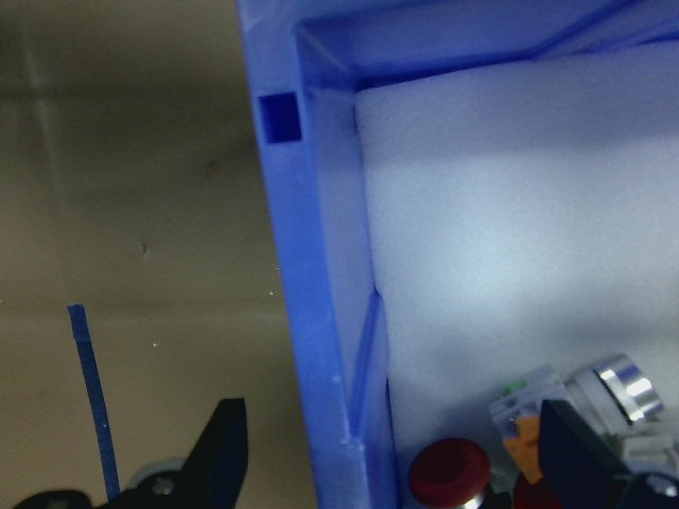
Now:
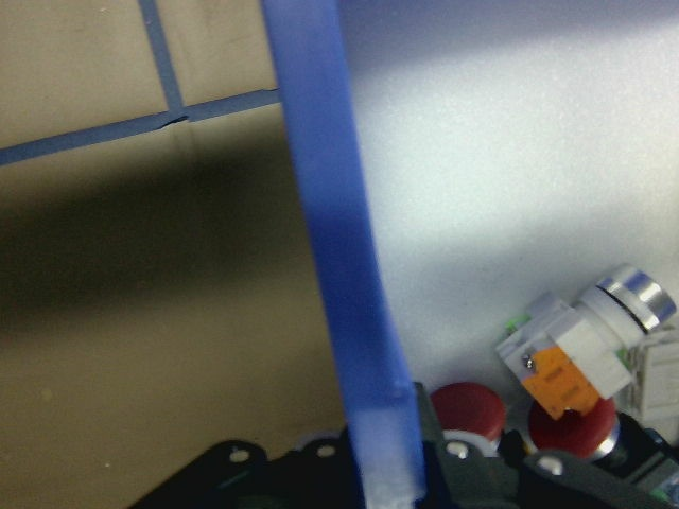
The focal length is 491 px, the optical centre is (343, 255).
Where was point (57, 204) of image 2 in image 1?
out of view
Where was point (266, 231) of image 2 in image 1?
out of view
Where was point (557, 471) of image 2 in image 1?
on the gripper
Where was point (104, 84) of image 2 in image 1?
out of view
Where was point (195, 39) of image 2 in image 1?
out of view
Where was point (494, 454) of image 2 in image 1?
on the gripper
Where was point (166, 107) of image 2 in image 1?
out of view
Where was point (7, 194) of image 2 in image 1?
out of view
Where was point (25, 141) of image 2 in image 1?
out of view
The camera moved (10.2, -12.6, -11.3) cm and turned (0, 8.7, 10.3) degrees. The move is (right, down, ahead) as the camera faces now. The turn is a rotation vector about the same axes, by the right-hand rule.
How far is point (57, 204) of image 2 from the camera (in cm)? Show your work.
Match in image 1: out of view, so can't triangulate
Estimated depth: about 31.7 cm
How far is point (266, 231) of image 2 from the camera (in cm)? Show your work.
Match in image 1: out of view, so can't triangulate
Estimated depth: about 33.1 cm
